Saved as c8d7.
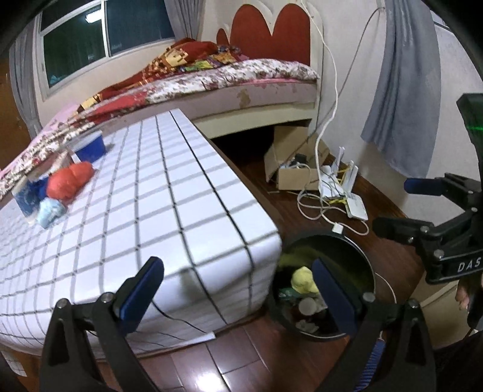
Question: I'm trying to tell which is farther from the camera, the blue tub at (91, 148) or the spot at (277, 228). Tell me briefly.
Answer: Looks like the blue tub at (91, 148).

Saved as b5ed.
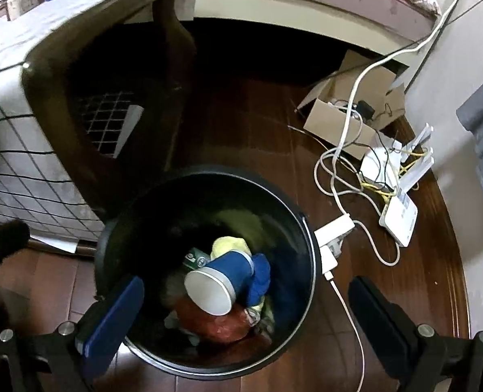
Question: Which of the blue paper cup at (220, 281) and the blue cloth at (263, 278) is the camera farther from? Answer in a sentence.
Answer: It would be the blue cloth.

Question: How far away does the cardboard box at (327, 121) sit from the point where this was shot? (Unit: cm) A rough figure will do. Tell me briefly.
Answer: About 65 centimeters.

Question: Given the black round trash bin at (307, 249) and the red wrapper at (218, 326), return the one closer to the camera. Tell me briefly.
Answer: Going with the black round trash bin.

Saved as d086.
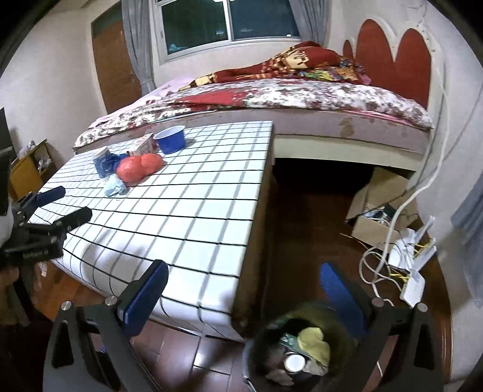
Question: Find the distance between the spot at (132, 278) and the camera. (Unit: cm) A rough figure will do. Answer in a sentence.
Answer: The spot at (132, 278) sits about 18 centimeters away.

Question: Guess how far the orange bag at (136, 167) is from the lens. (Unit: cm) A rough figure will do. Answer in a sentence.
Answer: It's 33 centimeters away.

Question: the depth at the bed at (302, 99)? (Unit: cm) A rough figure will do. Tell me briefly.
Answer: About 52 centimeters from the camera.

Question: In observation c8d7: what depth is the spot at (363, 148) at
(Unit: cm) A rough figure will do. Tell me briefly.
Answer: Estimated at 71 centimeters.

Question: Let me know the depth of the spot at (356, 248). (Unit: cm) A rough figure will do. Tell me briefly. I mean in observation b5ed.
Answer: Roughly 53 centimeters.

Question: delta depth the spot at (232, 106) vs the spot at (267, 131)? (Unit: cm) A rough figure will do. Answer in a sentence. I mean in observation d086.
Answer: It's 12 centimeters deeper.

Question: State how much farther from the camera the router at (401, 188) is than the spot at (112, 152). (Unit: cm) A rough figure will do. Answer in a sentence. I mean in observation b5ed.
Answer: The router at (401, 188) is 8 centimeters farther back.

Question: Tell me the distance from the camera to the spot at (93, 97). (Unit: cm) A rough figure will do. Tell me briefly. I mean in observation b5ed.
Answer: Estimated at 59 centimeters.

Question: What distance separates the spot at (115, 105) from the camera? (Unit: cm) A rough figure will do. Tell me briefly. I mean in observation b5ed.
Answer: Around 58 centimeters.

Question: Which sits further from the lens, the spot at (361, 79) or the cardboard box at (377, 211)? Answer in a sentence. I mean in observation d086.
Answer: I'd go with the spot at (361, 79).

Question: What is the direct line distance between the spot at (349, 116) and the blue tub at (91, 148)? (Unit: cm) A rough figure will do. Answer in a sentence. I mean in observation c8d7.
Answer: That's roughly 101 centimeters.

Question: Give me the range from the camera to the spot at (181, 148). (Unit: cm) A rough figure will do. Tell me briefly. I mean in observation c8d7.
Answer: Maybe 28 centimeters.

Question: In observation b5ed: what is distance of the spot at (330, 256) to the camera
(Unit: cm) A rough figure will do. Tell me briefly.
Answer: About 46 centimeters.

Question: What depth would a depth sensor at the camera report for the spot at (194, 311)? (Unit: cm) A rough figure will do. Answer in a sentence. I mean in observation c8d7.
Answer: Its depth is about 17 centimeters.

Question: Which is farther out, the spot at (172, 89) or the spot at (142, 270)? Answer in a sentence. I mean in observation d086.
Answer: The farther one is the spot at (172, 89).

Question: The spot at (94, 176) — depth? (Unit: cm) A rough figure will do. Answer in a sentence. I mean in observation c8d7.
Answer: That's 27 centimeters.

